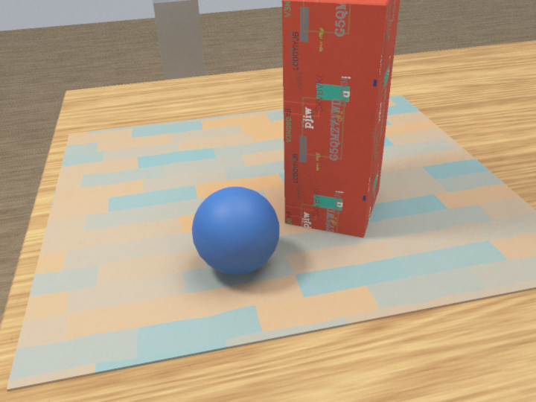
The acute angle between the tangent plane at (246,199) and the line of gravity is 69 deg.
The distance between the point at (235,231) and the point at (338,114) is 0.098 meters.
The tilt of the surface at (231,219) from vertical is 52 deg.
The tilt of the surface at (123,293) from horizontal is 0 deg.
